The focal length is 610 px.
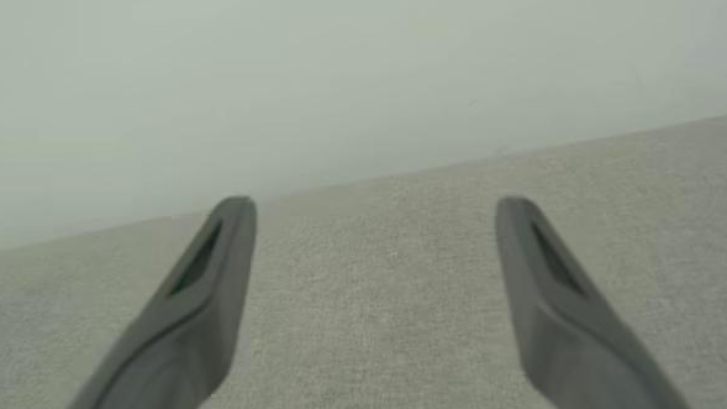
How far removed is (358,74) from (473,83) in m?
0.120

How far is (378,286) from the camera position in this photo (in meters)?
0.361

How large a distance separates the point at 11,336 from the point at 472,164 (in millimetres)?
362

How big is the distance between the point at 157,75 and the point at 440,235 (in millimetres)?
415

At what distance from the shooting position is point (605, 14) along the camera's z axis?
0.568 meters

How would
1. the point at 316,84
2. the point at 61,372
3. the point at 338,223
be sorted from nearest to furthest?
the point at 61,372 → the point at 338,223 → the point at 316,84

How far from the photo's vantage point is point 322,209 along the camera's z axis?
18.63 inches

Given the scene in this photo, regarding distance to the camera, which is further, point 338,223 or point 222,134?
point 222,134

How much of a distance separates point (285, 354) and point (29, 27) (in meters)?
0.526

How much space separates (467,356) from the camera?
0.973 feet

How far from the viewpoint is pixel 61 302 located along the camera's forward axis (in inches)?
17.85

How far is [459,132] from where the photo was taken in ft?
2.133

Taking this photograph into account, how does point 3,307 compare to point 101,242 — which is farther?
point 101,242

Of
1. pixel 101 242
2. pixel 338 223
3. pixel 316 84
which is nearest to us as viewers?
pixel 338 223

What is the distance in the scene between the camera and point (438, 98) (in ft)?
2.075

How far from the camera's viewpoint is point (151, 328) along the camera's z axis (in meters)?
0.080

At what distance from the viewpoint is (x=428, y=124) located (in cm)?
64.9

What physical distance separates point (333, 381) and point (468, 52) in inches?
15.85

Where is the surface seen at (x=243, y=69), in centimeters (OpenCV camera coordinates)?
(-12.8, -14.5, 64.1)

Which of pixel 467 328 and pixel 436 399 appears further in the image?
pixel 467 328

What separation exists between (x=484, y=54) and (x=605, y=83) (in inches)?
4.98

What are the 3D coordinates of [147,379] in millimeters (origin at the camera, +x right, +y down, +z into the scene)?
(-26, 21, 74)

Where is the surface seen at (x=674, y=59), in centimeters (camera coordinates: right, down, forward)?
(30.7, -14.3, 58.3)
